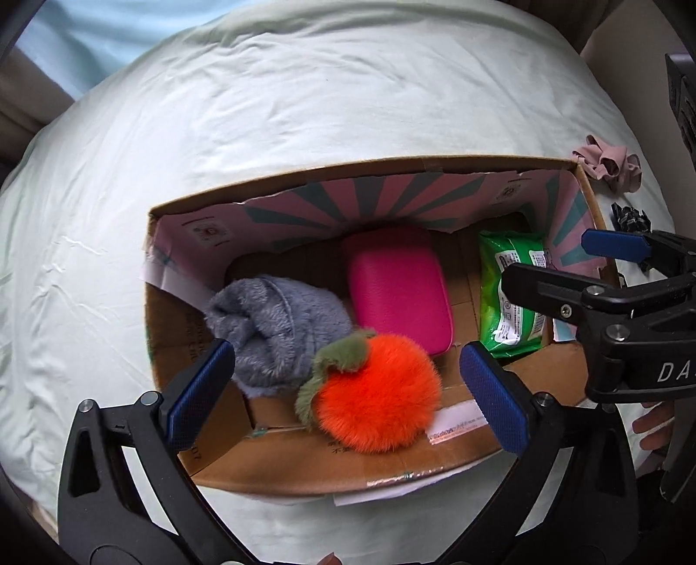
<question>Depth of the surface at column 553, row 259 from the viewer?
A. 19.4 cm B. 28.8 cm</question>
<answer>A. 19.4 cm</answer>
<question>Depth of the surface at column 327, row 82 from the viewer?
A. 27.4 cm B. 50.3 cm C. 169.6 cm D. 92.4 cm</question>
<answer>A. 27.4 cm</answer>
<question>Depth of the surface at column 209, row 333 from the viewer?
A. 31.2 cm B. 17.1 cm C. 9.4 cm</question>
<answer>B. 17.1 cm</answer>
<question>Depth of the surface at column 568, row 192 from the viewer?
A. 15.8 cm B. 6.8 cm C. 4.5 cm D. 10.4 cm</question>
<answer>A. 15.8 cm</answer>
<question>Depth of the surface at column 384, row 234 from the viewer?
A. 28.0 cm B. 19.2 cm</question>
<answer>B. 19.2 cm</answer>
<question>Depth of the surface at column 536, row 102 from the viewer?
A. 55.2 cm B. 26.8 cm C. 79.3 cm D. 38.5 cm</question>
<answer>B. 26.8 cm</answer>
